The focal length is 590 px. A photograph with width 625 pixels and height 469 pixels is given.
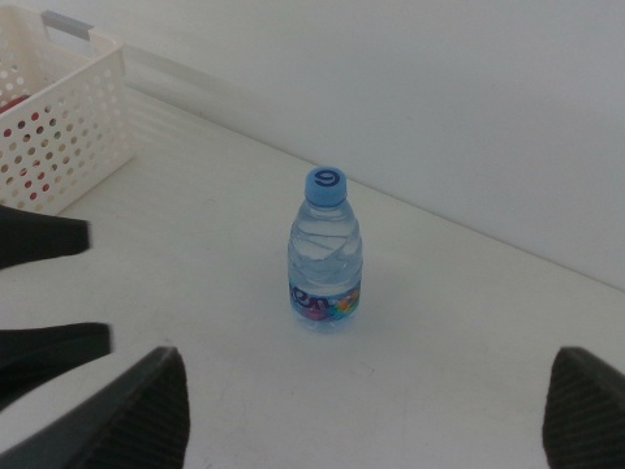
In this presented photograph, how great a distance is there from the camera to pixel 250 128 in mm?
746

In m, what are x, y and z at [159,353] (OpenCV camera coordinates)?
(-0.029, 0.023, 0.113)

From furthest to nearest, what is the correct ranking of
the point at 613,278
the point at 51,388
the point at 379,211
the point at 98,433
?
the point at 379,211, the point at 613,278, the point at 51,388, the point at 98,433

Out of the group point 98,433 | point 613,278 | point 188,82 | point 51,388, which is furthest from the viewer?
point 188,82

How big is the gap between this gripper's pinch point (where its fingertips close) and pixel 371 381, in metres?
0.41

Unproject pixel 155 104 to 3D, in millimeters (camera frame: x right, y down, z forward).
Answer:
(-212, -175, 806)

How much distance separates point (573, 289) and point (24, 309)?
1.745ft

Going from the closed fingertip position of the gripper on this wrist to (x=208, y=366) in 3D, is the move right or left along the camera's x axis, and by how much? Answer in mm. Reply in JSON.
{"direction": "left", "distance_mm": 101}

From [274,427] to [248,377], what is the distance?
0.173 feet

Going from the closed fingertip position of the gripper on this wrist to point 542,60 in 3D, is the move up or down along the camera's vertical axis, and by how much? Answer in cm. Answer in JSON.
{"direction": "up", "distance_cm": 17.9}

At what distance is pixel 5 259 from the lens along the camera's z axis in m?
0.34

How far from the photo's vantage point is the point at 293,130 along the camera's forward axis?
706mm

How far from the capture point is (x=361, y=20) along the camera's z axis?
1.847 ft

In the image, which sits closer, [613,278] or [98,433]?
[98,433]

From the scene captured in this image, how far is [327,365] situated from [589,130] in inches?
12.06

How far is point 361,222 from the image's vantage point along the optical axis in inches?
25.71

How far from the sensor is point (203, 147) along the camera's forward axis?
741 millimetres

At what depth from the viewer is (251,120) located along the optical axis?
734 millimetres

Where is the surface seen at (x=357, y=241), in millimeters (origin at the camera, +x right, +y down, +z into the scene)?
(37, 6, 486)

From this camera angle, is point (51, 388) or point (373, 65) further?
point (373, 65)

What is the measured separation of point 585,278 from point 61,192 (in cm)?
55.8

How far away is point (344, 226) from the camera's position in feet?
1.53

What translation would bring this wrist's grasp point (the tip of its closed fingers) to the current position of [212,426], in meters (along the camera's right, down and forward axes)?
(-0.091, 0.122, 0.359)

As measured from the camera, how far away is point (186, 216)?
2.133 ft

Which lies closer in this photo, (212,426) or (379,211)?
(212,426)

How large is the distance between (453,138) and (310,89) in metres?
0.17

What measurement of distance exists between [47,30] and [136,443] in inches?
27.51
